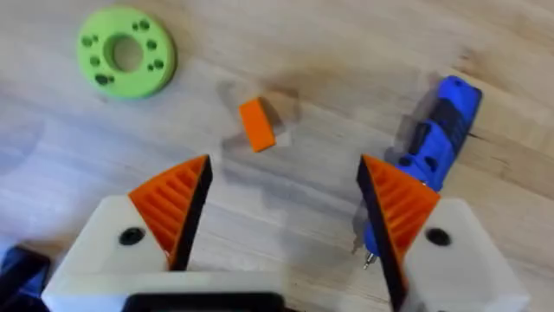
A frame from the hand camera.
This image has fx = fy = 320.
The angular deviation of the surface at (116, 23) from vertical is 86°.
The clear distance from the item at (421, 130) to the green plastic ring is 10 inches.
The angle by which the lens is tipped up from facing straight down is 13°.
